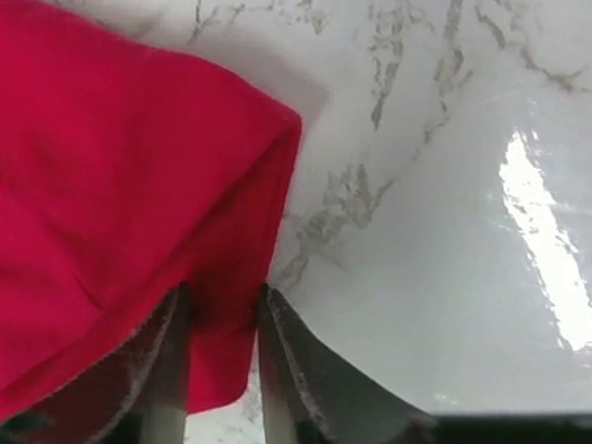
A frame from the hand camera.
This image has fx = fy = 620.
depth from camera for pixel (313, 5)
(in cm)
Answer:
13.7
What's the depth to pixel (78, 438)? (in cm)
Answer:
6.4
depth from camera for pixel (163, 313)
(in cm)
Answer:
12.5
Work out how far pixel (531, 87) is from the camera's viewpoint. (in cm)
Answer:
13.2
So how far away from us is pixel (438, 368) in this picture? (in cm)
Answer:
14.8
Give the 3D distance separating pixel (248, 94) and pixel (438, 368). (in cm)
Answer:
7.7
